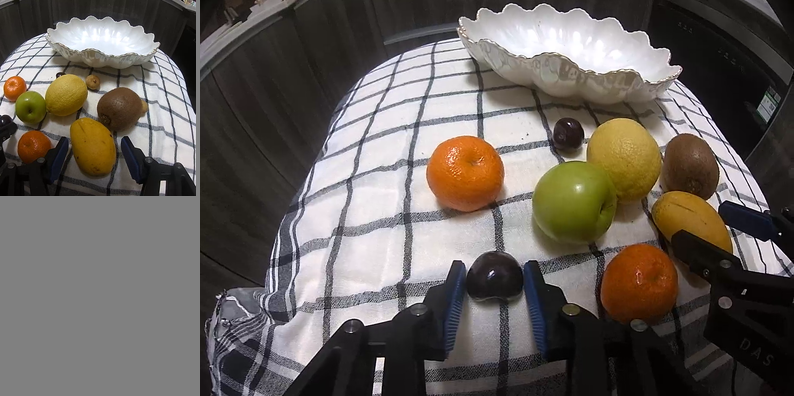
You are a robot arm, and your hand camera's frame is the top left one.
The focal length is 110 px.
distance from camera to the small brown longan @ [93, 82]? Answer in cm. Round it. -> 18
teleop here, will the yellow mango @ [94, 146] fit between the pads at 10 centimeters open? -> Yes
